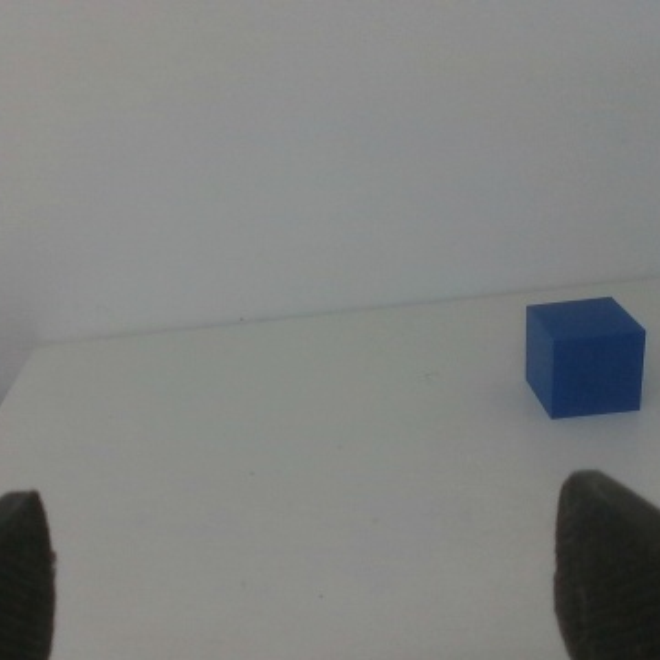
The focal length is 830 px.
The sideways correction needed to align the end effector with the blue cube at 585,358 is 164 mm right.
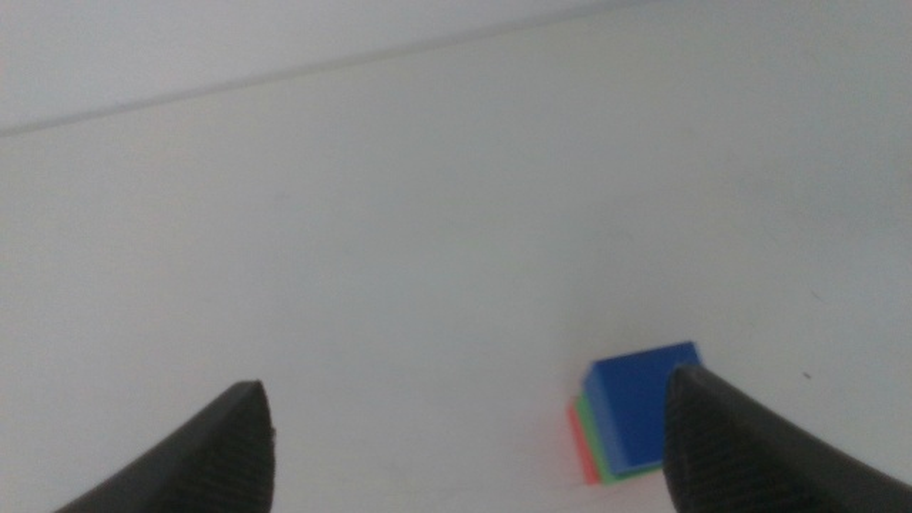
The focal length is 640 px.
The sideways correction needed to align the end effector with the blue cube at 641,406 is 84 mm right.
